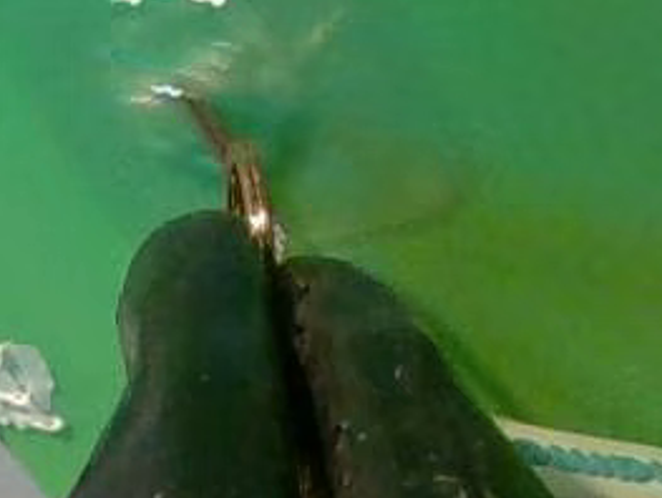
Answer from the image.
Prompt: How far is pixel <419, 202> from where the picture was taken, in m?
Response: Close to 0.124 m.

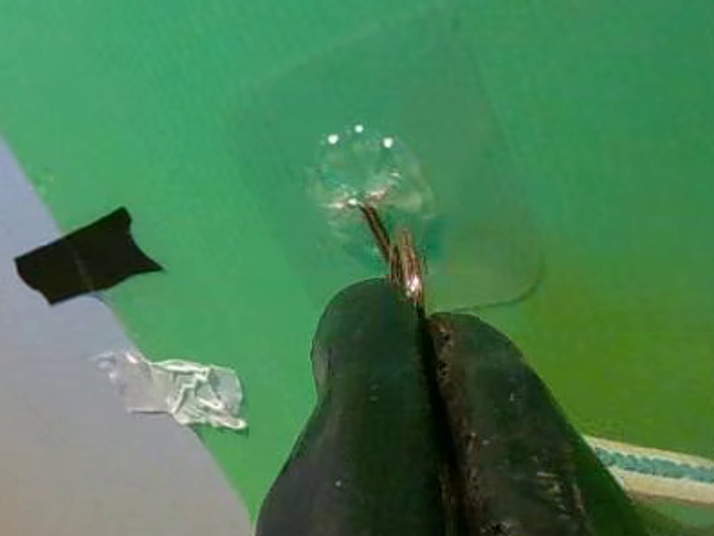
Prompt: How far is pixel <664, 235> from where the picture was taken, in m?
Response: Close to 0.123 m.

